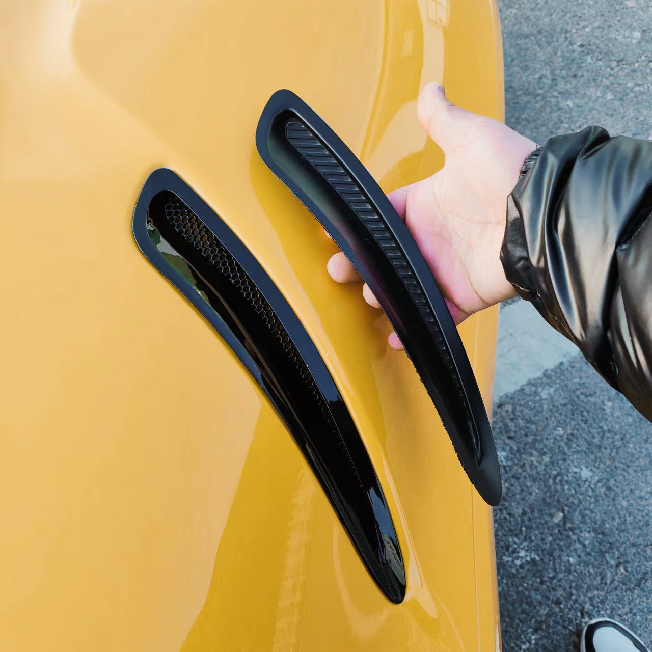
Prompt: What's the distance to the jacket cuff at (518, 239) from the camera position? Round it. Use a full sentence.
Response: The jacket cuff at (518, 239) lies at roughly 56 cm from the camera.

